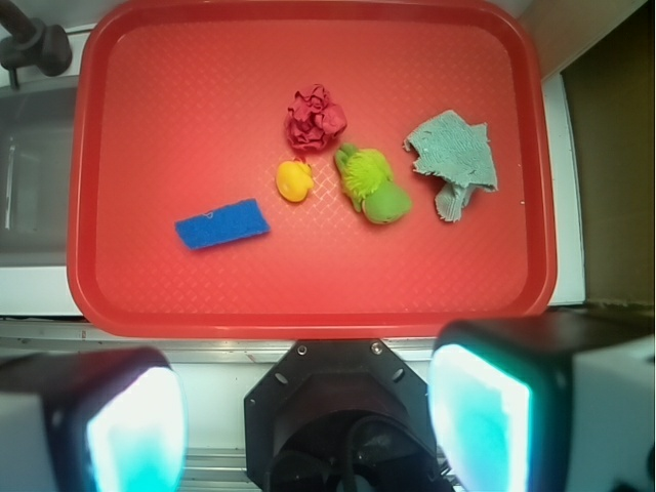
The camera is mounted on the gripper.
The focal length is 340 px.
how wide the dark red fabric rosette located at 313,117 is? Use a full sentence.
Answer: In reality, the dark red fabric rosette located at 313,117 is 2.0 in wide.
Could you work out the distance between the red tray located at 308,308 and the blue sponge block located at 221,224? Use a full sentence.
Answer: A straight line from the red tray located at 308,308 to the blue sponge block located at 221,224 would be 3.9 in long.
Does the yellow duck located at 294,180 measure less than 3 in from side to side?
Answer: yes
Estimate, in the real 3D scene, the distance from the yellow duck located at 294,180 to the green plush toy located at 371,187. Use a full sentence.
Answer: Measured in 3D, the distance from the yellow duck located at 294,180 to the green plush toy located at 371,187 is 2.4 in.
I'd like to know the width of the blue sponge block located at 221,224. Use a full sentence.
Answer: The blue sponge block located at 221,224 is approximately 1.1 in in width.
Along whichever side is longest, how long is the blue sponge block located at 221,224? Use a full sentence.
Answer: The longest visible dimension of the blue sponge block located at 221,224 is 2.8 in.
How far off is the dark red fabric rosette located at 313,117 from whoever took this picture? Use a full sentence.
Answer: The distance from the camera to the dark red fabric rosette located at 313,117 comes out to 10.6 in.
